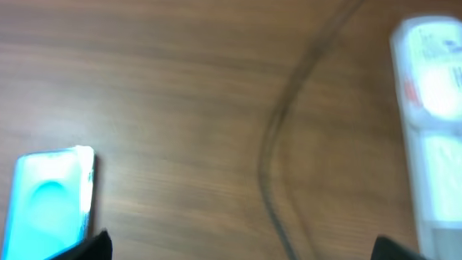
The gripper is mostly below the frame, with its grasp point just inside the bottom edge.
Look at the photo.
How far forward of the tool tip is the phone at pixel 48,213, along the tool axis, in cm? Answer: About 10.8 cm along the axis.
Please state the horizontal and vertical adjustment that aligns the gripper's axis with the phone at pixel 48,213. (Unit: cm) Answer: Shift 16.1 cm to the left and 7.0 cm down.
